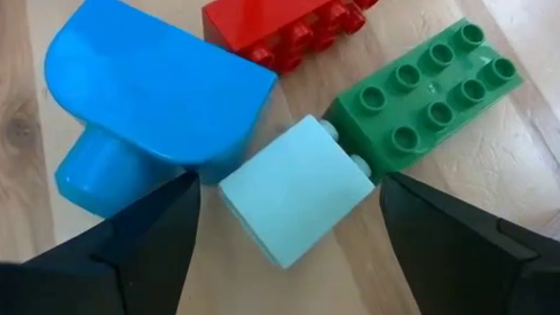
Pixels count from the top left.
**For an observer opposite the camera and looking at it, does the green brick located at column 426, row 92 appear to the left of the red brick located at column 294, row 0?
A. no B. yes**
B

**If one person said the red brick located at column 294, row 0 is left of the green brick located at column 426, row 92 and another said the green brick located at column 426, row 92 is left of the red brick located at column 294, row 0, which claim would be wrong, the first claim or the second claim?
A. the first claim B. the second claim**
B

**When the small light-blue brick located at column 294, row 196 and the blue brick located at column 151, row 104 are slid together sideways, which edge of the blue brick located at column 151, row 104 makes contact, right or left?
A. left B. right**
B

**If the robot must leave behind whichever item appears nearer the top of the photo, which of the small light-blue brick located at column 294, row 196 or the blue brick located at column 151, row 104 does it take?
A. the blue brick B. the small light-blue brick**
B

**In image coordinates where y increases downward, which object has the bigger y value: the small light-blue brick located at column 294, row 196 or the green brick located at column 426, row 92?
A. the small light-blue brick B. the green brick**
A

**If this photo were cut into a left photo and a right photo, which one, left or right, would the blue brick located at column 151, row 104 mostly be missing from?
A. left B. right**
B

